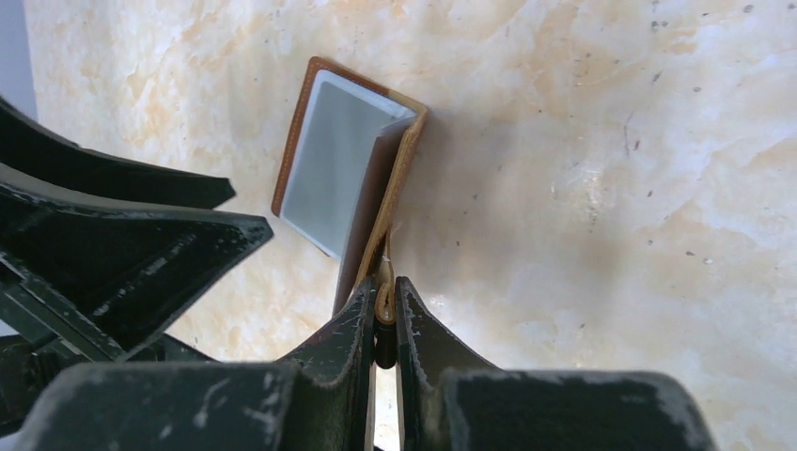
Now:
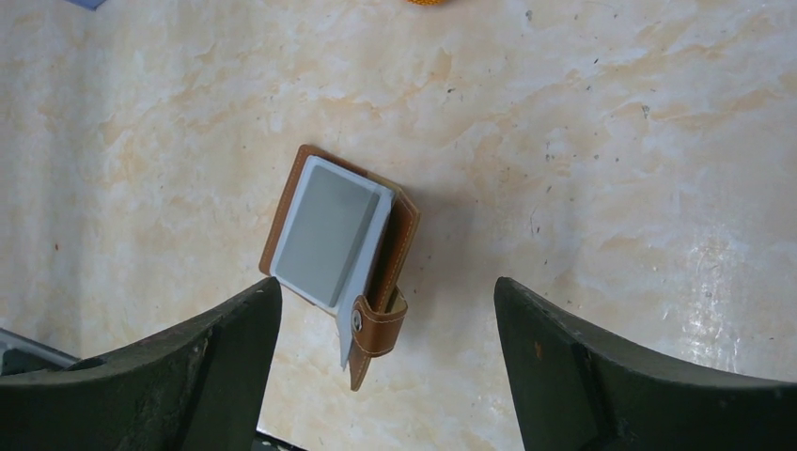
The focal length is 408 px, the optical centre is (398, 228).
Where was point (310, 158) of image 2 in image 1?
[319, 73]
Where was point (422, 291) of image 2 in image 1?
[467, 243]
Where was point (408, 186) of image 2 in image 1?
[442, 102]
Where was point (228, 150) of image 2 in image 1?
[241, 86]
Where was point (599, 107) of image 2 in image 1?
out of view
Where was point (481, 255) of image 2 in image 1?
[548, 189]
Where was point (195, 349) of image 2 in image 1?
on the gripper
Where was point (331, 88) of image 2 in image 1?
out of view
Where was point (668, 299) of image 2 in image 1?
out of view
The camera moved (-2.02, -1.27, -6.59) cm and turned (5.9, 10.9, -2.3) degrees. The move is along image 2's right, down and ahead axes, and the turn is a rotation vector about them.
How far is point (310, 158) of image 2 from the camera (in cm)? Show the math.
Same point in image 1: (319, 73)
Lens distortion: small
Corrected for the turn = (319, 73) rotated by (-5.9, -10.9, 2.3) degrees = (244, 108)
Parallax in x = 244 − 310 = -66 px
Pixels from centre = 244 − 398 = -154 px
Depth = (focal length × move right − pixels from centre × move ahead) ÷ parallax = (408 × (-2.02) − (-154) × (-6.59)) ÷ (-66) = (-824.16 − 1014.86) ÷ (-66) = -1839.02 ÷ (-66) = 27.9 cm
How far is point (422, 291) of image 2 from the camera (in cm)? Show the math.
Same point in image 1: (467, 243)
Lens distortion: small
Corrected for the turn = (467, 243) rotated by (-5.9, -10.9, 2.3) degrees = (387, 286)
Parallax in x = 387 − 422 = -35 px
Pixels from centre = 387 − 398 = -11 px
Depth = (focal length × move right − pixels from centre × move ahead) ÷ parallax = (408 × (-2.02) − (-11) × (-6.59)) ÷ (-35) = (-824.16 − 72.49) ÷ (-35) = -896.65 ÷ (-35) = 25.6 cm
